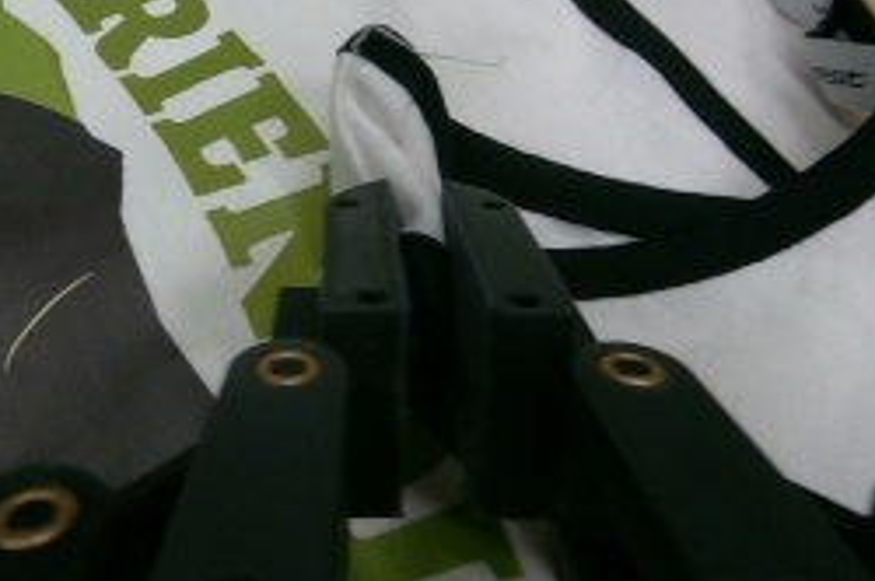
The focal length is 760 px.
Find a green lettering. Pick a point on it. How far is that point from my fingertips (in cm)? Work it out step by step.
Where the fingertips would meet: at (401, 239), depth ≈ 11.2 cm
Green lettering: at (225, 124), depth ≈ 13.3 cm
Forward = object depth - fingertip depth = 13.3 - 11.2 = 2.1 cm
Right of the fingertips ≈ -2.9 cm
Down from the fingertips ≈ -1.9 cm
Total distance = √(forward² + right² + down²) = √(2.1² + (-2.9)² + (-1.9)²) = 4.1 cm
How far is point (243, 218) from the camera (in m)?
0.12
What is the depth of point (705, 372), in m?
0.10
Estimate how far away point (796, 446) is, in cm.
9.4
